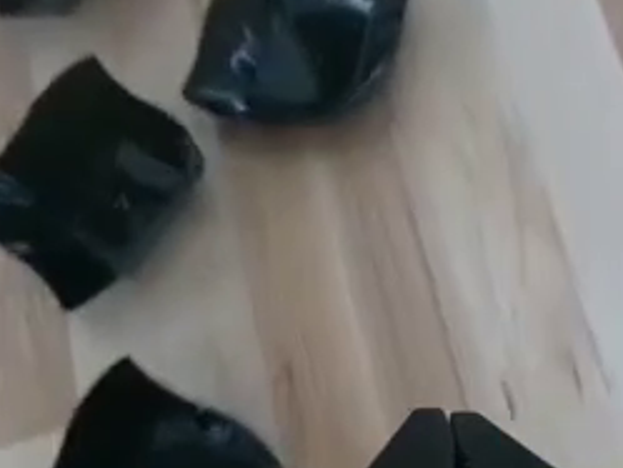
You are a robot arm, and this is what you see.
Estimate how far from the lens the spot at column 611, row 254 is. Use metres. 0.322
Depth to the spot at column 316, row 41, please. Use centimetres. 34.9
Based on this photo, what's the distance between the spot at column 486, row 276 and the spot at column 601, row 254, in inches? 1.9
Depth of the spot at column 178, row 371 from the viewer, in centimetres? 36.5
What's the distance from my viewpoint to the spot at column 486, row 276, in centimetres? 33.5
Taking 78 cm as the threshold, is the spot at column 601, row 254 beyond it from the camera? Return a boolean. false
